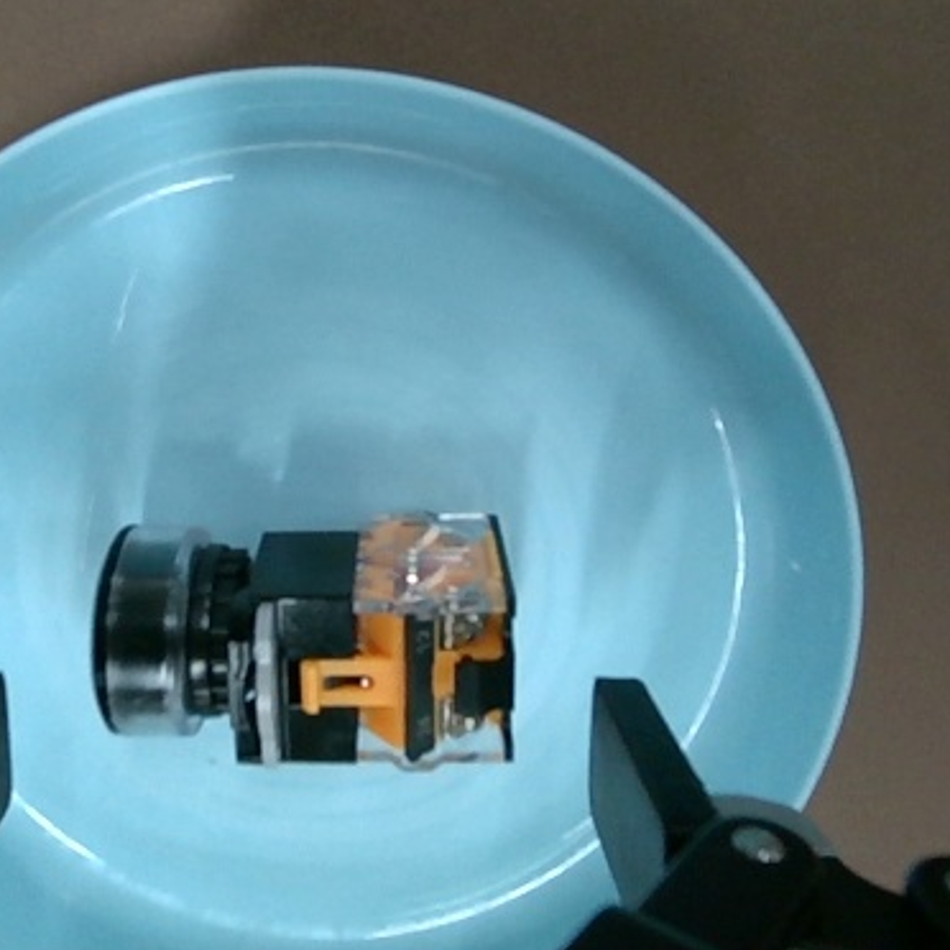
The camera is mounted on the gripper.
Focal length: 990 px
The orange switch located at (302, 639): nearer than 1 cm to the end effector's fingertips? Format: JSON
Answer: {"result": false}
